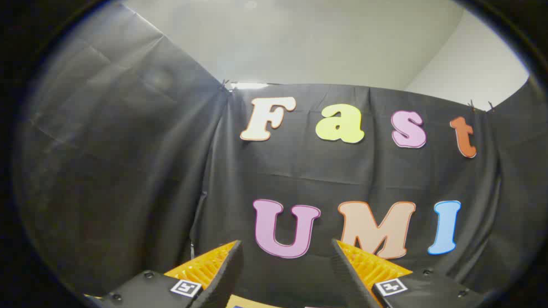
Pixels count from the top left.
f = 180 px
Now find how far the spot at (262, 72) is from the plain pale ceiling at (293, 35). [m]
I'd say 0.77 metres.
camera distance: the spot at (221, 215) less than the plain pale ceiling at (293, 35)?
yes
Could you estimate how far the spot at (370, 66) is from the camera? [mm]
Depth: 1739 millimetres.
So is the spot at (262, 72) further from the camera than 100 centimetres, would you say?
yes
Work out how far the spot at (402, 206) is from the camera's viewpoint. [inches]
The camera is 24 inches from the spot at (402, 206).
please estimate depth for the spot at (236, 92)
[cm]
Around 116 centimetres.
